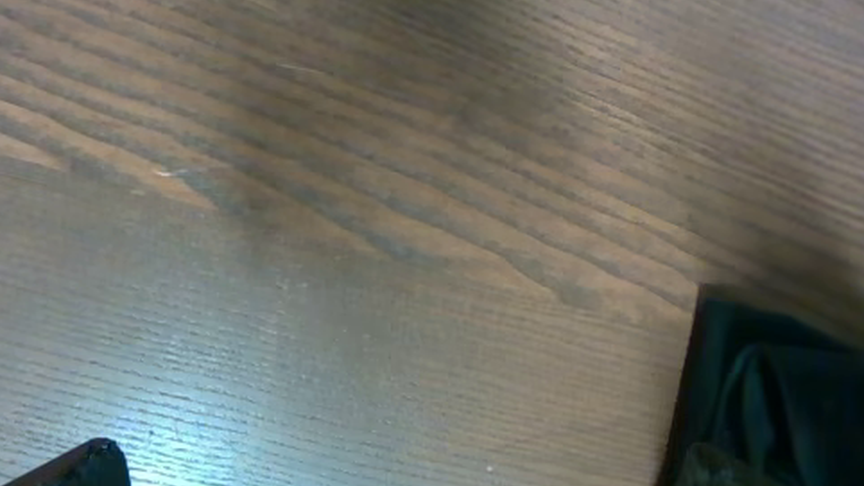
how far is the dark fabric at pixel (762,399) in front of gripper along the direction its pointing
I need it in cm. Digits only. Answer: 14.5
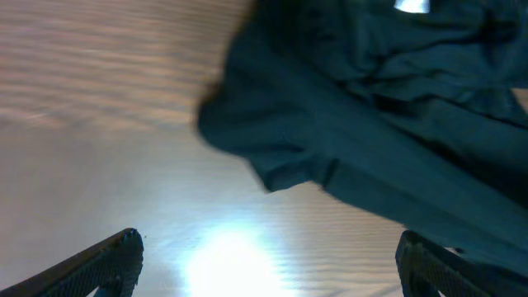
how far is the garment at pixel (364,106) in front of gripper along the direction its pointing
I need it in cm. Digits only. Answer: 20.4
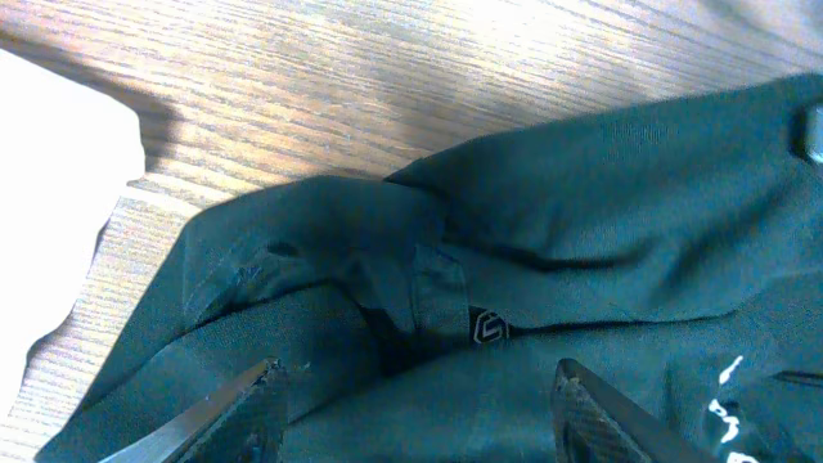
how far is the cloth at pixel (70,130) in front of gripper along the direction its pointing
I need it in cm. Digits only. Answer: 12.8
